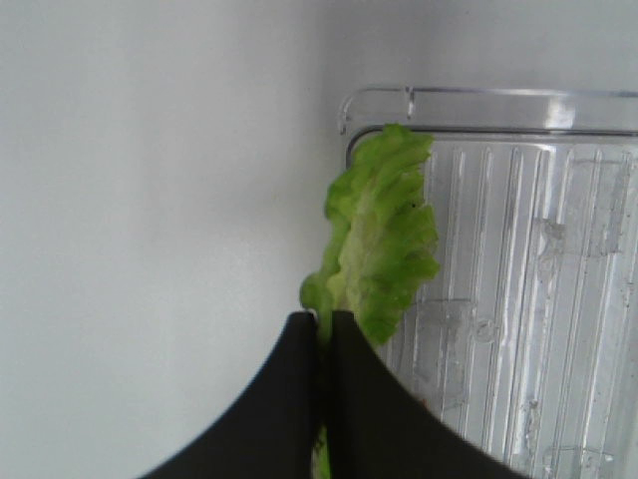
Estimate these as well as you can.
At what distance from the camera does point (x=98, y=223) appear? Round it.
Answer: 8 in
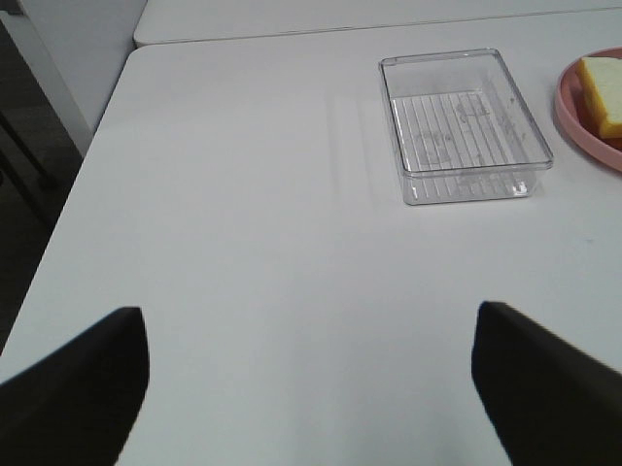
At what distance from the camera does point (x=474, y=415) appear? Round it.
Answer: 13 in
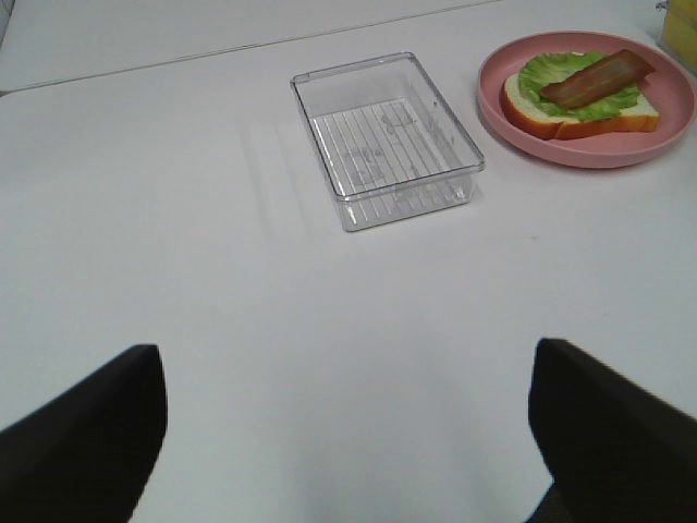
At what distance from the camera does point (x=465, y=248) appear? Round it.
Answer: 18 in
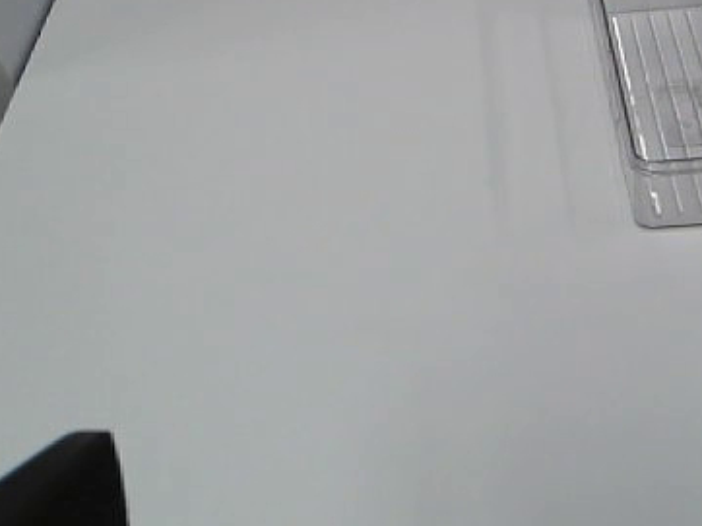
At what distance from the camera does point (x=400, y=420) appear? Round it.
Answer: 16 in
